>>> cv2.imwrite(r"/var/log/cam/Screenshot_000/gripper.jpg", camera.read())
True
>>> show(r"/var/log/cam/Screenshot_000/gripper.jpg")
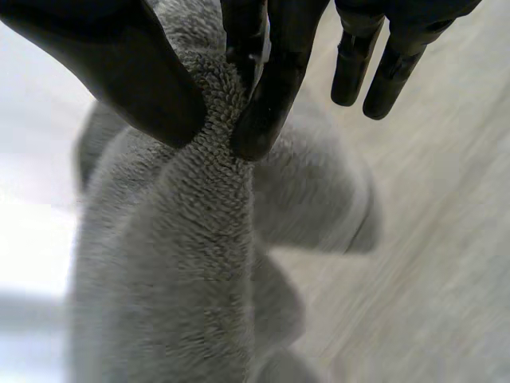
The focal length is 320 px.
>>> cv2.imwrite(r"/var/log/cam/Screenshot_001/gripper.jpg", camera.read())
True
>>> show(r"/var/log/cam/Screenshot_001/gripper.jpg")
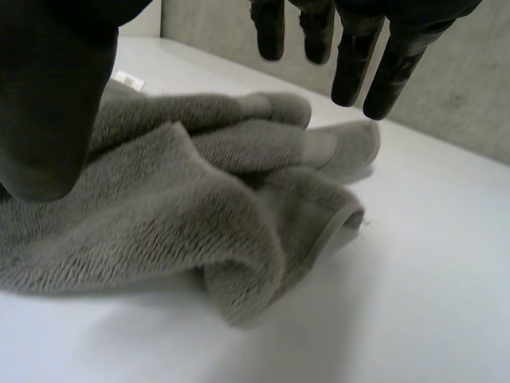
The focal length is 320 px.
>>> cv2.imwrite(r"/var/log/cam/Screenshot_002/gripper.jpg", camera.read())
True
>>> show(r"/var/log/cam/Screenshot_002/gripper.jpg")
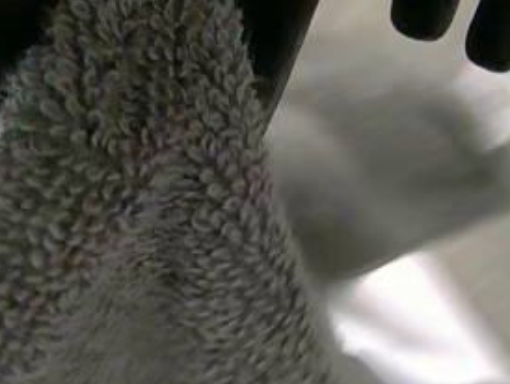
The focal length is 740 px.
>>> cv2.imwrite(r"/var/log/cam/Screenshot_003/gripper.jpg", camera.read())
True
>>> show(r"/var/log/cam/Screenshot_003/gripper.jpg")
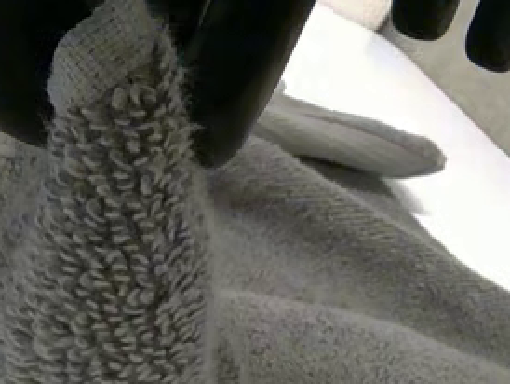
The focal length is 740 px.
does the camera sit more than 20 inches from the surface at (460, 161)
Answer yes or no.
Yes
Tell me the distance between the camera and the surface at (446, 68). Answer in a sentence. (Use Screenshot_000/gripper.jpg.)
The z-distance from the camera to the surface at (446, 68) is 25.9 inches.
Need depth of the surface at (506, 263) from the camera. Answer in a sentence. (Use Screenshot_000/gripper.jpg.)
The camera depth at the surface at (506, 263) is 19.5 inches.
